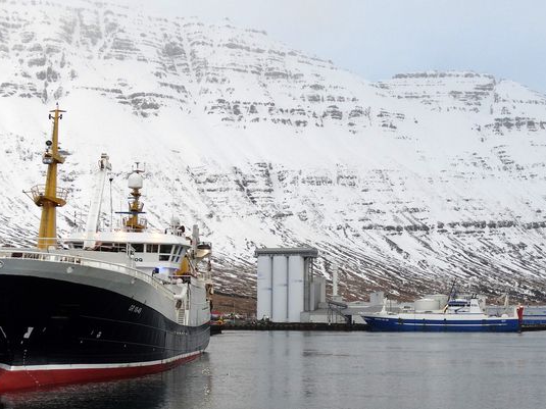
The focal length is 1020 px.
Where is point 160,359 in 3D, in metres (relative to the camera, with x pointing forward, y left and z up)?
(69.10, 7.63, -10.54)

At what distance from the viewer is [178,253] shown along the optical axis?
3007 inches

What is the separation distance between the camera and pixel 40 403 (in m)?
53.4

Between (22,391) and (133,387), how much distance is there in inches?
262

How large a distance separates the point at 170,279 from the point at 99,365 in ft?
49.0

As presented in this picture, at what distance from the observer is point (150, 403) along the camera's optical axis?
56088 mm

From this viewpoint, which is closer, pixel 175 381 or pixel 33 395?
pixel 33 395

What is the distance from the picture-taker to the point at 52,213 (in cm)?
6941

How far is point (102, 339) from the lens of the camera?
5989cm

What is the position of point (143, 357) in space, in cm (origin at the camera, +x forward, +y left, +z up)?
(6501, 829, -980)

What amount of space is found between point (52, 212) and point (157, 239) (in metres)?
8.61

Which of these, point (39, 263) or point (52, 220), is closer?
point (39, 263)

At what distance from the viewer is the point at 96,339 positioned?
59378mm

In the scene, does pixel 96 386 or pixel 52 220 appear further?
pixel 52 220

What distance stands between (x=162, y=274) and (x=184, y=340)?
7.26 meters

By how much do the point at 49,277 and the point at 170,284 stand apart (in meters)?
17.6

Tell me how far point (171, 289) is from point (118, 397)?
17.2m

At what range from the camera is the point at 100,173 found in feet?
248

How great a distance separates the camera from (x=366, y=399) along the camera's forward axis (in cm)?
6244

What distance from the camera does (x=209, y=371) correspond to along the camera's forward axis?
77446 mm

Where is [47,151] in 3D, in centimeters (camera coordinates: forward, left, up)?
(6717, 1495, 352)
